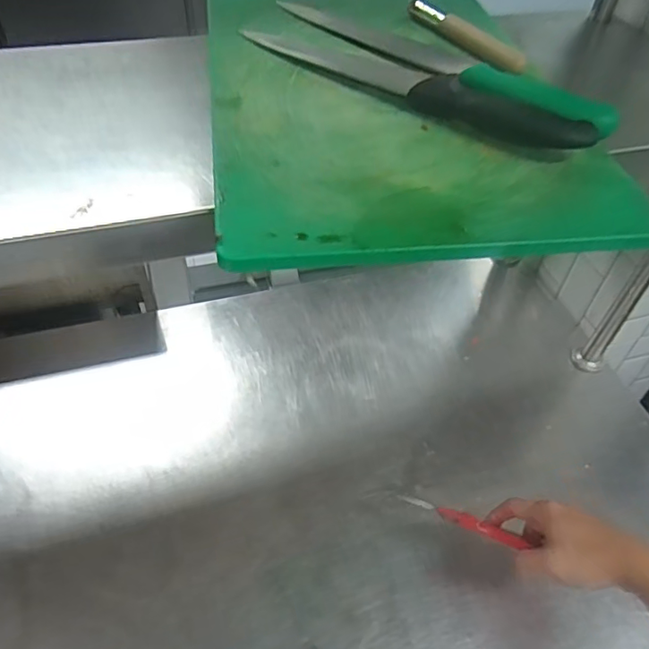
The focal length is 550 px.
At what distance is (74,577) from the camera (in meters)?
0.56

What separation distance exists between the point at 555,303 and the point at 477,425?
314mm

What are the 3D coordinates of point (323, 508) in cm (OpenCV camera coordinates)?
(-0.1, 21.2, 61.7)

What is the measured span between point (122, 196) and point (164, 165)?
4.6 cm

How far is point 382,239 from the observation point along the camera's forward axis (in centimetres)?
34.6

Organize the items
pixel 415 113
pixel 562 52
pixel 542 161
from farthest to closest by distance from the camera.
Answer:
1. pixel 562 52
2. pixel 415 113
3. pixel 542 161

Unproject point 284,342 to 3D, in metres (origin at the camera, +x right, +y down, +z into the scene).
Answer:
(-0.059, 0.027, 0.804)

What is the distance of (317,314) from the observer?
0.84 meters

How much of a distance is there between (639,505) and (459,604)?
289 mm

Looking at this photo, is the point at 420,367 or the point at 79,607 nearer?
the point at 79,607

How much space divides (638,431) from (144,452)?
654mm

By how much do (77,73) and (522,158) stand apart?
1.310ft

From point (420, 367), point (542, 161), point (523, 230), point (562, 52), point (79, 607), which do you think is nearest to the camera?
point (523, 230)

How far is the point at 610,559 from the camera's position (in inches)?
17.45

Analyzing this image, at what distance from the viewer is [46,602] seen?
53.9cm

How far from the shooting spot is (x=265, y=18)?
22.69 inches

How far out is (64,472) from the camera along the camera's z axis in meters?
0.65

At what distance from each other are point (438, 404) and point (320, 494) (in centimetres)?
21.5

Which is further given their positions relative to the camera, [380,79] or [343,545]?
[343,545]

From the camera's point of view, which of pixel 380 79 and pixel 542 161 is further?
pixel 380 79

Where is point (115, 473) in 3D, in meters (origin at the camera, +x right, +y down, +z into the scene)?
(-0.253, 0.180, 0.653)

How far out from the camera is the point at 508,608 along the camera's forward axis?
1.825 ft

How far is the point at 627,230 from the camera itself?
0.36 metres
